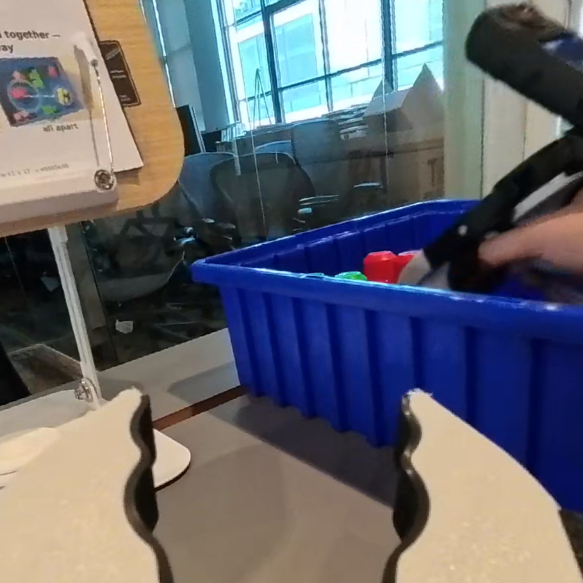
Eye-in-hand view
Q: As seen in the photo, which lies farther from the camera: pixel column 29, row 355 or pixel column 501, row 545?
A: pixel column 29, row 355
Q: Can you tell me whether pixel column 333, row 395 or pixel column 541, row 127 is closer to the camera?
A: pixel column 333, row 395
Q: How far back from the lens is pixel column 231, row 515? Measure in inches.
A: approx. 11 in
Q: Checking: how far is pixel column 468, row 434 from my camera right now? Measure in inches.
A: approx. 4 in
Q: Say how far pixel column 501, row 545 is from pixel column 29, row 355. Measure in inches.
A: approx. 151 in
